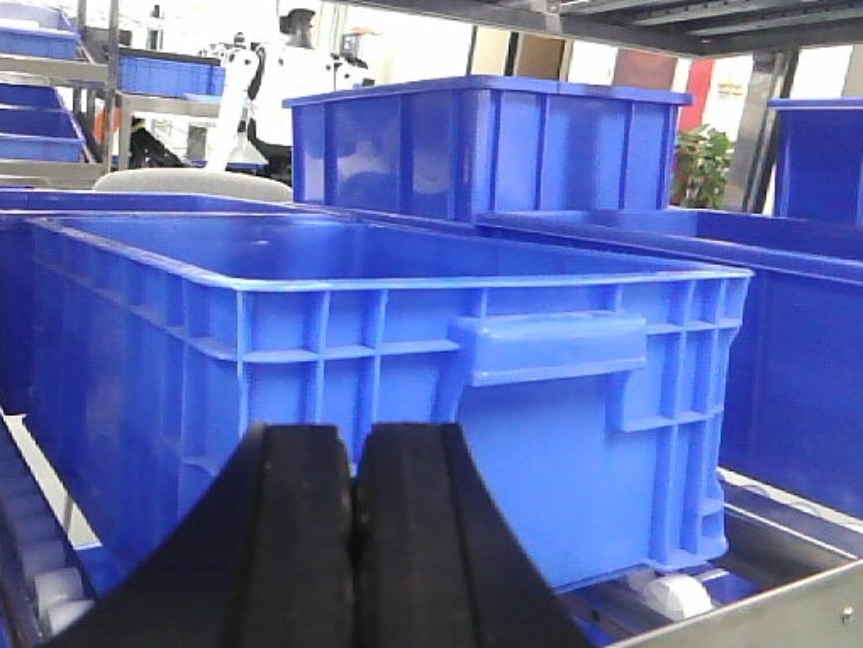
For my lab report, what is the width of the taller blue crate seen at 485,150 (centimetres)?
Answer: 14.6 centimetres.
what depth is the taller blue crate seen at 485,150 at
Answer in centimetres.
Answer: 90.2 centimetres.
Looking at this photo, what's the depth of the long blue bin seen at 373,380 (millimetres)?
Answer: 341 millimetres.
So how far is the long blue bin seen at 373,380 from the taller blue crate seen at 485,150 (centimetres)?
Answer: 60.0 centimetres.
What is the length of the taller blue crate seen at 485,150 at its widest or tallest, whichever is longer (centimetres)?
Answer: 54.1 centimetres.
